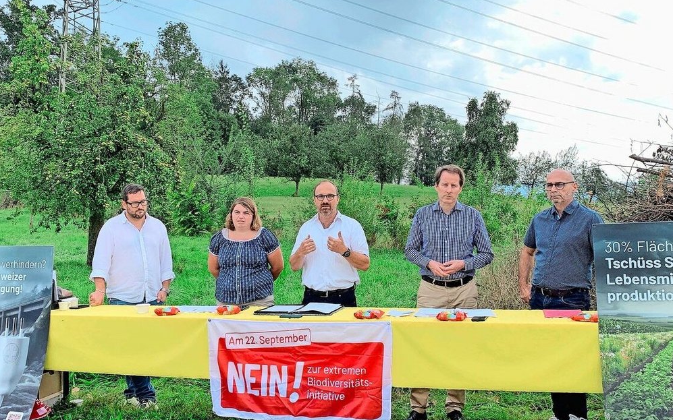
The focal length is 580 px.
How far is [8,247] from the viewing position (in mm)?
4485

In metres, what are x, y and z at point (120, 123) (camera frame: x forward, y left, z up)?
(10.63, 3.99, 1.61)

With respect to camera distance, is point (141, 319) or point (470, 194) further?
point (470, 194)

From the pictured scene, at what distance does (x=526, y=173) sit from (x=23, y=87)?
1348cm

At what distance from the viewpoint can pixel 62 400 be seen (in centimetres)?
470

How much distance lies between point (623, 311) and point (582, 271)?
820mm

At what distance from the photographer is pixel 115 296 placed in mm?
4745

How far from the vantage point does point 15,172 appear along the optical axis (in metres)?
11.0

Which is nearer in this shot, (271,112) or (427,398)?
(427,398)

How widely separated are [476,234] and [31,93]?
10427mm

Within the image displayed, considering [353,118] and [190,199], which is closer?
[190,199]

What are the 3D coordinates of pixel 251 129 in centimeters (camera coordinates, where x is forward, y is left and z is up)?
(4248, 627, 592)

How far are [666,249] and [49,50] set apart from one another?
466 inches

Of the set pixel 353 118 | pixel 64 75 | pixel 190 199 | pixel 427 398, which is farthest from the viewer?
pixel 353 118

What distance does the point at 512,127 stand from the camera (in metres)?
37.5

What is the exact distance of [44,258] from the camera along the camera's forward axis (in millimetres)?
4441

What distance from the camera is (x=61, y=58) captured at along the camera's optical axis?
1266cm

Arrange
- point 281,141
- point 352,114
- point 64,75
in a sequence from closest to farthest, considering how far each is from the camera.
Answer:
point 64,75, point 281,141, point 352,114

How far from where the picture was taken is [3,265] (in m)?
4.51

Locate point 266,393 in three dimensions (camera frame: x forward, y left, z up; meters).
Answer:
(3.98, 0.48, -1.26)

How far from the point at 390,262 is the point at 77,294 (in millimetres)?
6411

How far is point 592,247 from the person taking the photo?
13.2 feet

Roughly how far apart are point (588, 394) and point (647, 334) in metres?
1.94
